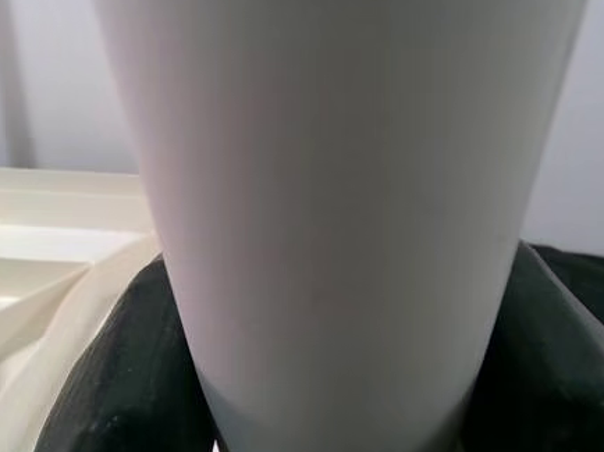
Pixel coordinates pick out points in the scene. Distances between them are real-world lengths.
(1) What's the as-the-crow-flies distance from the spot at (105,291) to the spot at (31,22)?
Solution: 0.329 m
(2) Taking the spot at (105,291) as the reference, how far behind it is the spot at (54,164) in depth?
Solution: 0.235 m
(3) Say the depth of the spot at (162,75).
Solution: 0.051 m
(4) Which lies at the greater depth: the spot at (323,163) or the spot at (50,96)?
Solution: the spot at (50,96)
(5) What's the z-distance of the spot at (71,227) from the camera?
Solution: 0.488 m
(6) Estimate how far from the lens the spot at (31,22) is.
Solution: 0.543 m
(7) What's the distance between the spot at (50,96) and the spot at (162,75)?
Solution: 0.602 m
